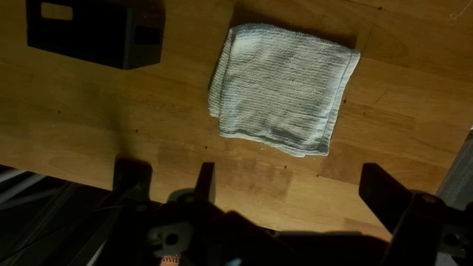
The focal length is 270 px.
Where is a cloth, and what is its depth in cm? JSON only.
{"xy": [283, 90], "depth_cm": 47.2}
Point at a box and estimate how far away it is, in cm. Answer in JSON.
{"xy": [84, 36], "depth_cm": 39.4}
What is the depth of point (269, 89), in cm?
47.3
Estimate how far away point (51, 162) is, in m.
0.571
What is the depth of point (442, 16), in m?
0.432
